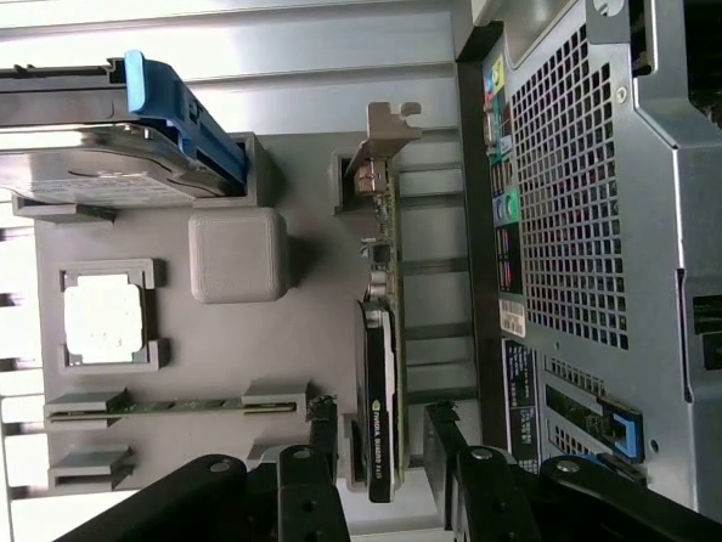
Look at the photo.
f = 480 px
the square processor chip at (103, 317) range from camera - 266 mm.
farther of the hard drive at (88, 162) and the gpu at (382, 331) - The gpu.
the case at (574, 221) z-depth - 182 mm.
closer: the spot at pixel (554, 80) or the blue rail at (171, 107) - The blue rail at (171, 107).
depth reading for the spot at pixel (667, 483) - 136 mm.
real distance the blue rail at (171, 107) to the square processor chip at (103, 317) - 174 mm.
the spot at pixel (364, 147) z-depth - 176 mm.
